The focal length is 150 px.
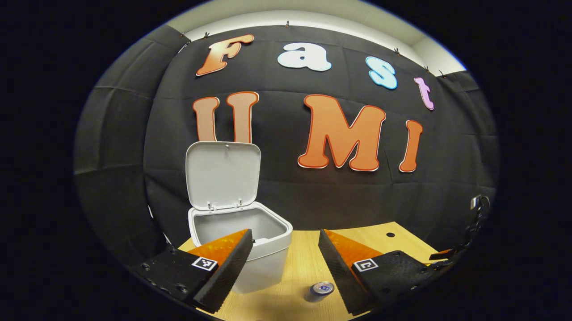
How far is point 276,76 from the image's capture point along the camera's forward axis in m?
0.488

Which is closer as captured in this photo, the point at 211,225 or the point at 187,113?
the point at 211,225

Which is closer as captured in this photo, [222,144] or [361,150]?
[222,144]

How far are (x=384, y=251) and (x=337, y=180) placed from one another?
0.488m

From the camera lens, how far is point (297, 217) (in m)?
0.624

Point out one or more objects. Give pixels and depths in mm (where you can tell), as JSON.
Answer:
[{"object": "table", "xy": [299, 267], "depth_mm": 415}, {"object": "bin", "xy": [266, 265], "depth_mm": 249}, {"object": "can", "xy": [321, 291]}]

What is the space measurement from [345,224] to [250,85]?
0.864 metres

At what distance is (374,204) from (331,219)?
242 millimetres

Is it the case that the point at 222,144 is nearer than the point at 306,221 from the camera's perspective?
Yes

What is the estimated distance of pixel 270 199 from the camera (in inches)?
23.47

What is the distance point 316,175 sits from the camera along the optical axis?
0.569 metres

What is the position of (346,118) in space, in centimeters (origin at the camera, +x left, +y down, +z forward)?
(-24.1, -21.1, 51.3)

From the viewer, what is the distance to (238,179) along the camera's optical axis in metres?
0.390

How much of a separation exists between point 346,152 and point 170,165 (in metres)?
0.797

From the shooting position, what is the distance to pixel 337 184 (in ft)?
1.905

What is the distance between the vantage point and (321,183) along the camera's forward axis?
57.8 centimetres

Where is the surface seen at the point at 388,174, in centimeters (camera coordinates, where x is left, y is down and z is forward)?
(-49.3, 5.5, 56.9)

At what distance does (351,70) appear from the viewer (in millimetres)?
468
